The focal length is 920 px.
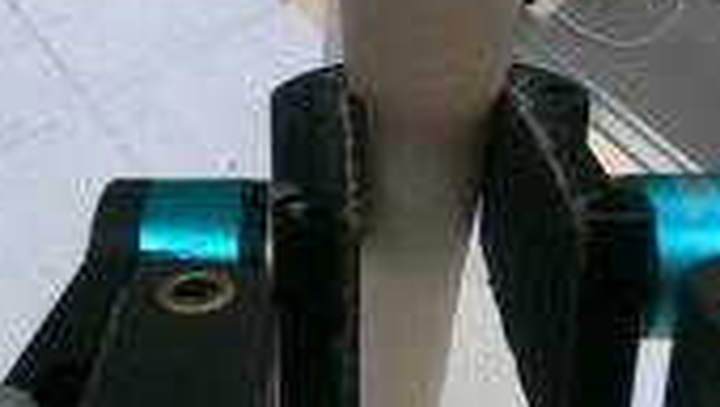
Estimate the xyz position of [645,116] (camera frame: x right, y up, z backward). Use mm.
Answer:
(422, 131, -1371)

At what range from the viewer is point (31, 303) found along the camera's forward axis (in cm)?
41.9

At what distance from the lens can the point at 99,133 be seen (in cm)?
47.4

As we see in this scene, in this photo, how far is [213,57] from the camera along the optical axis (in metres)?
0.507

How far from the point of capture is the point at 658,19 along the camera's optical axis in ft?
4.850

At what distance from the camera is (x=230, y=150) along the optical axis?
473 mm

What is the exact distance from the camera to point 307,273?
7.8cm

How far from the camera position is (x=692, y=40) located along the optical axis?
1.459 metres

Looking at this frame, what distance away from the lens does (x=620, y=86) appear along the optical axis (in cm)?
139.9

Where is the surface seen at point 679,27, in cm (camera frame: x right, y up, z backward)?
(51.2, 28.4, -147.3)

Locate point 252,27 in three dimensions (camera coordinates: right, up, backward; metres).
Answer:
(-0.062, 0.102, -0.523)

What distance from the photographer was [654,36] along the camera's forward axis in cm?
145.9
